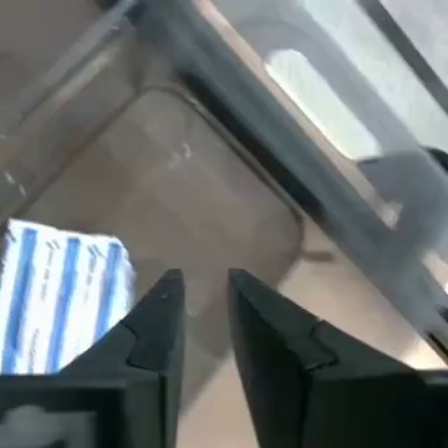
Input: If the end effector travels 3 centimeters straight along where it's pointed, does it stop short of the blue-striped packet at (56, 310)? Write 1 for yes and 0 for no.
Output: 1
Input: If the end effector travels 7 centimeters straight along where it's pointed, does it stop short of the grey bin at (214, 162)? Write 1 for yes and 0 for no.
Output: 1
Input: Sideways adjustment for the blue-striped packet at (56, 310)?
Output: Left by 6.0 centimeters
Input: In the wrist cam view, is the grey bin at (214, 162) up or down from where the gripper points, and by how much?
Output: Up by 1.4 centimeters
Input: Figure out if the end effector must move up or down in its own image frame to point at the blue-striped packet at (56, 310).
Output: Down
